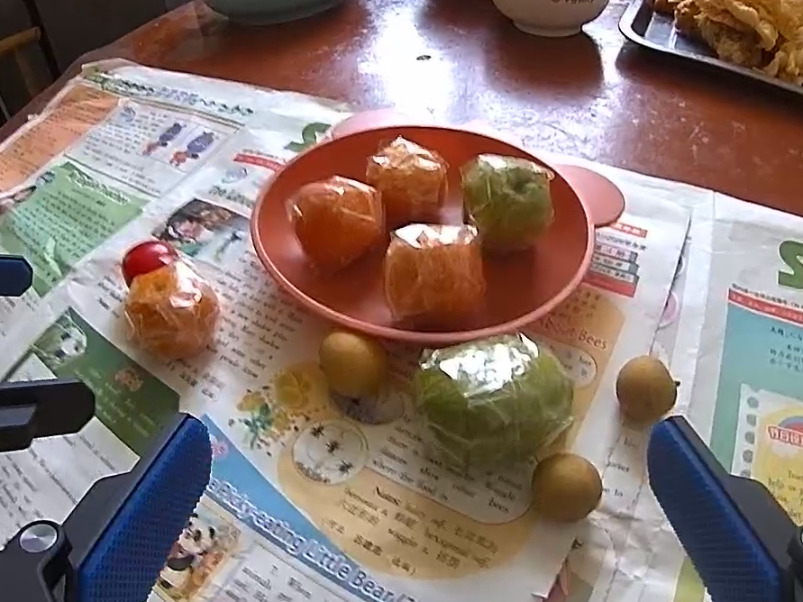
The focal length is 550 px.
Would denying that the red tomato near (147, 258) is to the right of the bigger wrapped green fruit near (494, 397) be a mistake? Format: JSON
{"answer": "no"}
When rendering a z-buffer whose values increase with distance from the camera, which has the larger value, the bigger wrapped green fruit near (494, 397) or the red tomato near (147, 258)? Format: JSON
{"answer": "the red tomato"}
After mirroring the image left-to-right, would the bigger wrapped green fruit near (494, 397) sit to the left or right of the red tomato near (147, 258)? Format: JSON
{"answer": "left"}
